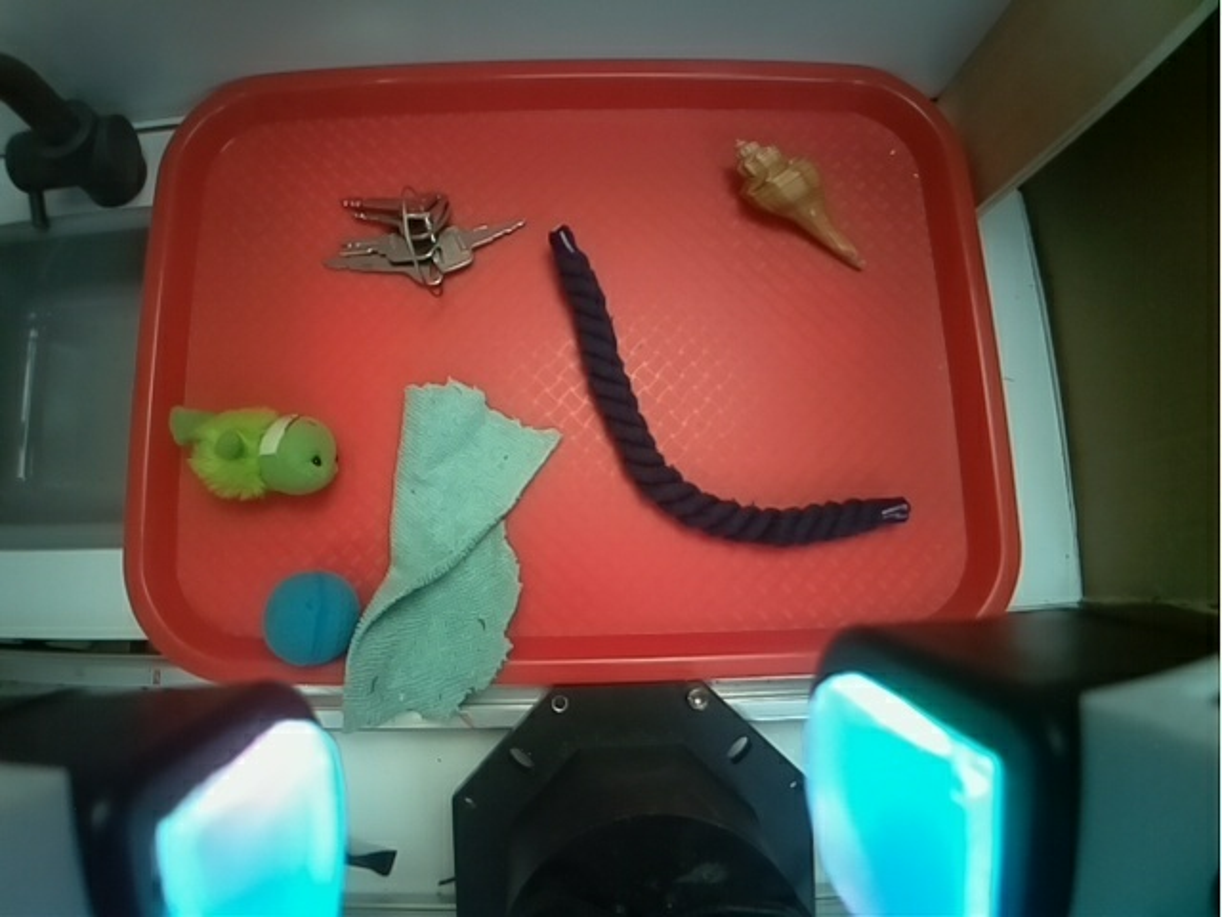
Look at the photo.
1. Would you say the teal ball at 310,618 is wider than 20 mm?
Yes
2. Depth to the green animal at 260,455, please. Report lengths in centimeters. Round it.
Somewhere near 26 cm.
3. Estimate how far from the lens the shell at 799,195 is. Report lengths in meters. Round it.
0.29 m from the camera.
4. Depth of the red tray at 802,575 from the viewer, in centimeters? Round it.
I'd say 28 cm.
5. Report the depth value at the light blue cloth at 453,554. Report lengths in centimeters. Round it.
Roughly 28 cm.
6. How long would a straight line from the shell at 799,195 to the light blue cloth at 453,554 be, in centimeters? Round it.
23 cm
